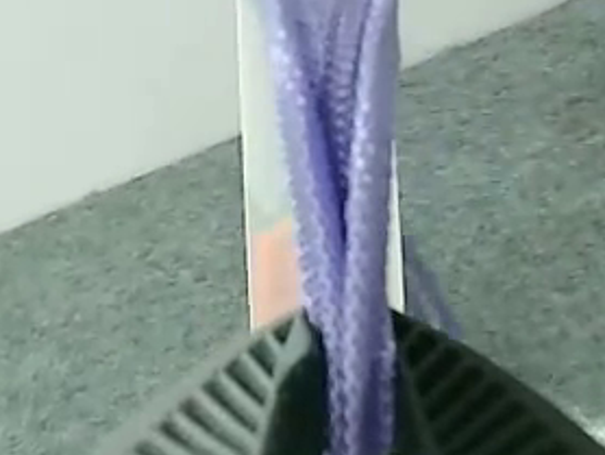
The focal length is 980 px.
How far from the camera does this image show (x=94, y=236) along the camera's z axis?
0.498m

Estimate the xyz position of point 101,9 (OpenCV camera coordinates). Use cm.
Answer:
(-9.8, -10.7, 48.9)

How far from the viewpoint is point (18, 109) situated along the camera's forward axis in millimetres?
500

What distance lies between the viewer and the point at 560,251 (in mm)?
397

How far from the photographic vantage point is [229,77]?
52.5 cm

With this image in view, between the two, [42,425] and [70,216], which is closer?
[42,425]

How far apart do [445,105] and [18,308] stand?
229 millimetres

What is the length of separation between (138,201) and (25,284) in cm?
6.8

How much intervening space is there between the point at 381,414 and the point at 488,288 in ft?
0.913

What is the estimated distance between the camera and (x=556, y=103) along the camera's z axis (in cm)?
48.2

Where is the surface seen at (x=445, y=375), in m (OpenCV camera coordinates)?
(0.017, 0.017, 0.116)

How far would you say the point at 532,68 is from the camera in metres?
0.513

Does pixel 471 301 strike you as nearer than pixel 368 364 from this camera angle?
No

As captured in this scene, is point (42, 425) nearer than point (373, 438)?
No

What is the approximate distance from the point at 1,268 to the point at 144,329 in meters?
0.104

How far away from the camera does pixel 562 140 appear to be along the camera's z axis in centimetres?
45.6

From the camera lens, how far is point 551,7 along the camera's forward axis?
0.558 meters
